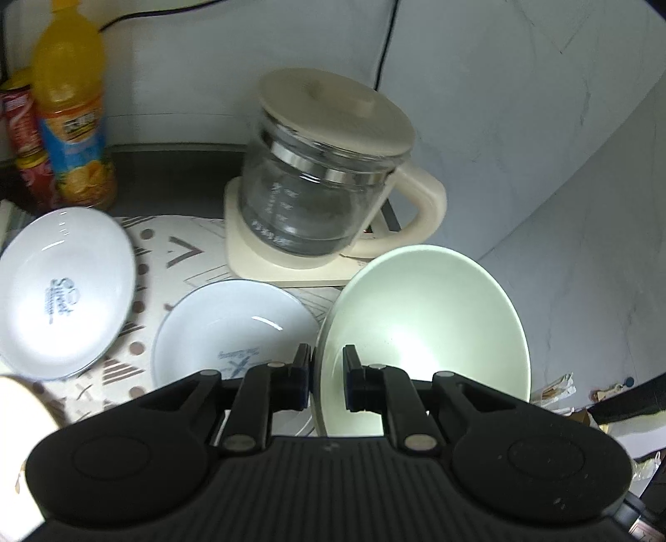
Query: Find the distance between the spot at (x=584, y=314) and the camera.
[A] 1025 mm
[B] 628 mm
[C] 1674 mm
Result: [B]
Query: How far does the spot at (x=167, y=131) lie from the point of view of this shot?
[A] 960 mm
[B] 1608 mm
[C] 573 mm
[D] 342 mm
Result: [D]
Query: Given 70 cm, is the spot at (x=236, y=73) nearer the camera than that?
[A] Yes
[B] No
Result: [A]
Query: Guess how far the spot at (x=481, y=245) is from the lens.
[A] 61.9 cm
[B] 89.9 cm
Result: [B]
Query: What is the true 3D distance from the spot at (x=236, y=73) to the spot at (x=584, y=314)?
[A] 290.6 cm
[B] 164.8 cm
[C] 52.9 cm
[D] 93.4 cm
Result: [D]
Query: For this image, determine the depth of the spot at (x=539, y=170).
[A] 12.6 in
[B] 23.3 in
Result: [B]
